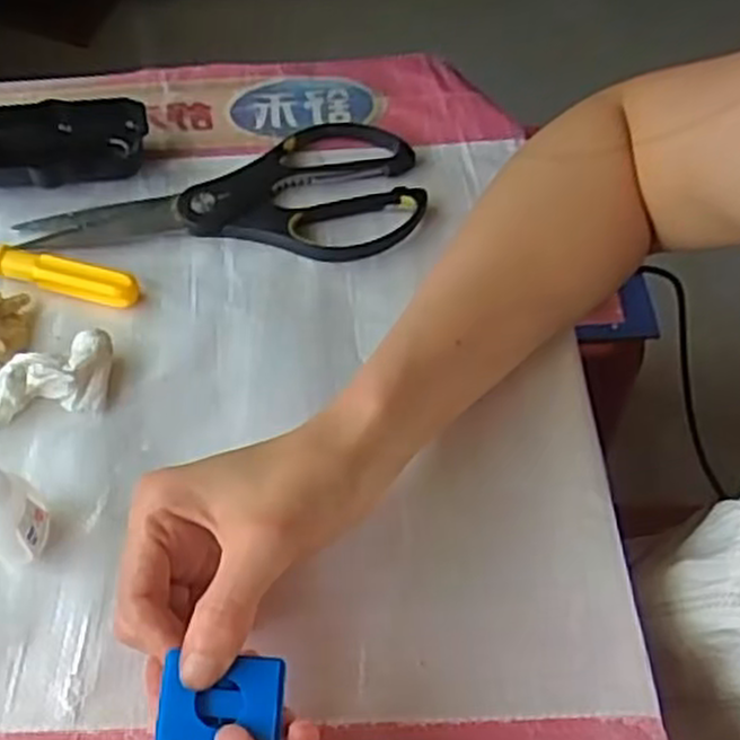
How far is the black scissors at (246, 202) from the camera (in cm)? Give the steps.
Edges: (16, 225), (419, 222)
Actual span parallel to the image plane ≈ 22.7 cm
Apparent span = √((419 - 16)² + (225 - 222)²) = 403 px
Focal length ≈ 870 px
Depth = focal length · actual span / apparent span = 870 · 22.7 / 403 = 49.0 cm
